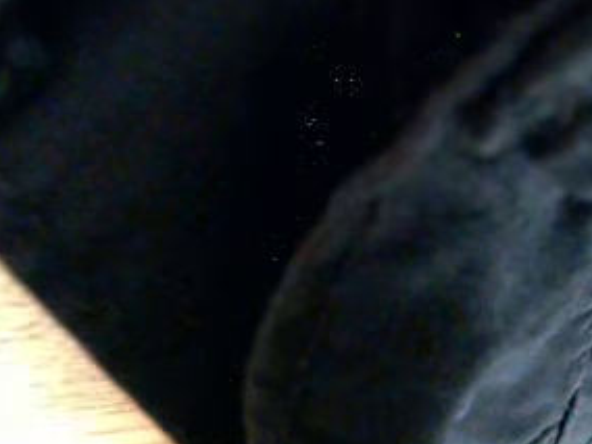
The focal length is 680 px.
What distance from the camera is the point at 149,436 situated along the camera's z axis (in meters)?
0.213

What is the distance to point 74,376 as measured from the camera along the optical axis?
0.202 m

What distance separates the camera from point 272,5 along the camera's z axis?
160 millimetres

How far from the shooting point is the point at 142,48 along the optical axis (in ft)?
0.534

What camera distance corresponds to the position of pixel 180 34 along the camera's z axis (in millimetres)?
162

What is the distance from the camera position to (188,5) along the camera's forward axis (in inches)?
6.28

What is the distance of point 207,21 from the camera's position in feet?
0.529
